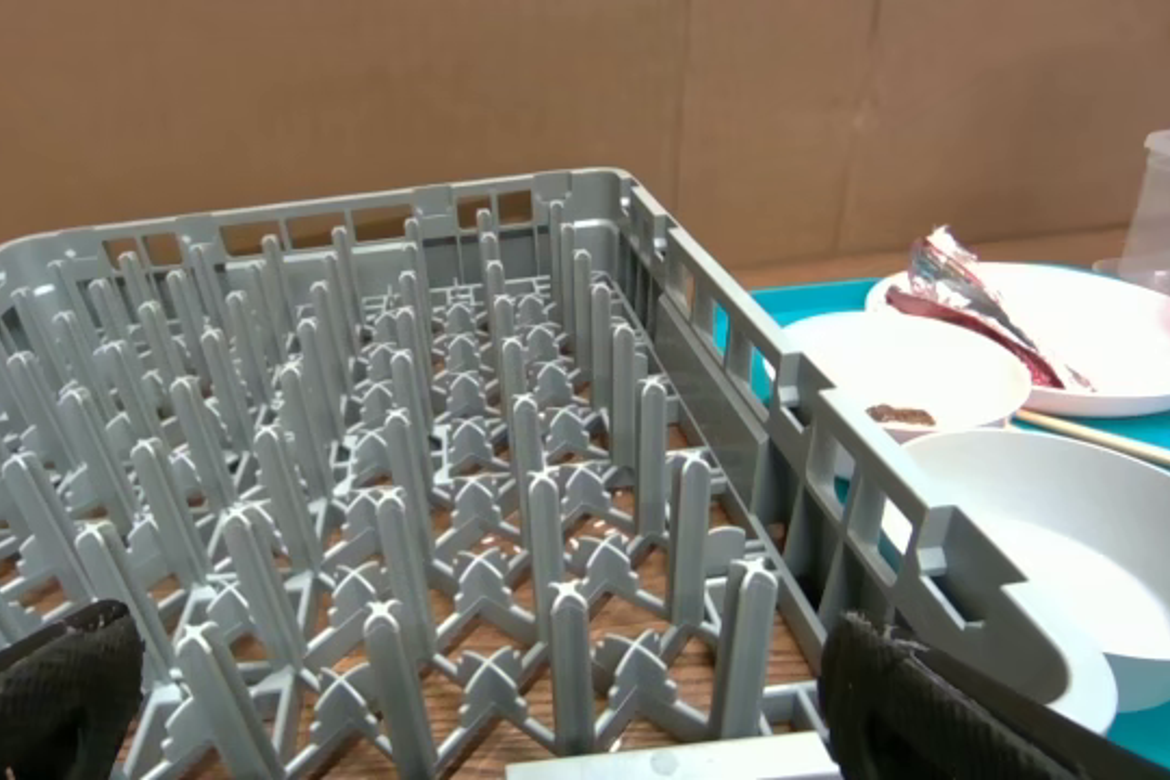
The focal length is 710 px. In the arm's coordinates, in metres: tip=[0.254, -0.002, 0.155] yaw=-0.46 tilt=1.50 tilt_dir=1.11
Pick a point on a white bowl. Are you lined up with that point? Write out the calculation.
White bowl: at (1069, 501)
Spot straight below the gripper: below the image
Gap right in the image: about 0.239 m
Gap up in the image: about 0.166 m
Image right, in the arm's axes = (cos(yaw), sin(yaw)) = (cos(-0.46), sin(-0.46)) = (0.896, -0.444)
Image up, in the arm's axes = (-sin(yaw), cos(yaw)) = (0.444, 0.896)
Move = gap right * image right + gap up * image up = 0.239 * (0.896, -0.444) + 0.166 * (0.444, 0.896) = (0.288, 0.043) m
Goal = tip + move = (0.254, -0.002) + (0.288, 0.043) = (0.542, 0.041) m
Length of the move = sqrt(0.288^2 + 0.043^2) = 0.291 m
Lined up (within 0.02 m)? 0.291 >= 0.02, so no
